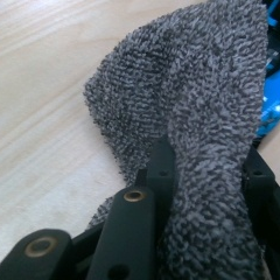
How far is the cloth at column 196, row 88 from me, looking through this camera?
8 centimetres
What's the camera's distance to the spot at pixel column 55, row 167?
13 centimetres
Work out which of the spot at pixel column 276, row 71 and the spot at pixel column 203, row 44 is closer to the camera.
The spot at pixel column 203, row 44
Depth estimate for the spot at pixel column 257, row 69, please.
8 centimetres
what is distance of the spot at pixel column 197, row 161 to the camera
7 centimetres
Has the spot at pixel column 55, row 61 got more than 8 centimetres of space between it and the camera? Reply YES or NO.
YES
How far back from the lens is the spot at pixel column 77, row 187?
12 centimetres
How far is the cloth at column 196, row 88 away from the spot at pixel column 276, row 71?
6 centimetres
